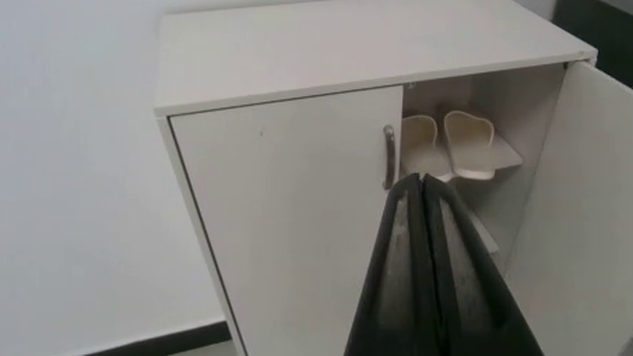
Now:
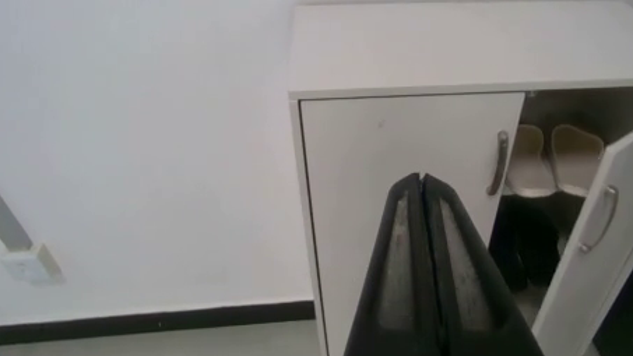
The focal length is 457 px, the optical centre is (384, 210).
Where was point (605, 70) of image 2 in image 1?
[478, 57]
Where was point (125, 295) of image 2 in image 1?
[20, 347]
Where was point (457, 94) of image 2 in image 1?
[336, 93]
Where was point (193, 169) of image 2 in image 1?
[78, 200]
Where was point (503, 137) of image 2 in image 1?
[389, 131]
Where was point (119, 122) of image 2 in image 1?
out of view
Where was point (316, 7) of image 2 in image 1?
[188, 15]
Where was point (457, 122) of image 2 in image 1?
[341, 121]
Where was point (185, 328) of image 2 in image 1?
out of view
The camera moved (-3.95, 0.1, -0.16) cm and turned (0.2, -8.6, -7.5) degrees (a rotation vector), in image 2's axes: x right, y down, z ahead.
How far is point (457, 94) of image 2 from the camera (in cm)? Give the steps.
Same point in image 1: (336, 93)
Lens distortion: small
With the camera's turn undone = (336, 93) rotated by (-0.2, 8.6, 7.5) degrees = (420, 94)
Shift in x = 420 - 457 = -37 px
Pixels from centre = 420 - 384 = 36 px
Depth = (focal length * move right - pixels from centre * move ahead) / shift = (457 * (-3.95) - 36 * (-0.16)) / (-37) = (-1805.15 - (-5.76)) / (-37) = -1799.39 / (-37) = 48.6 cm
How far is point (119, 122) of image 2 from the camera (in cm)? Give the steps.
Same point in image 1: out of view, so can't triangulate
Estimated depth ~ 77.5 cm
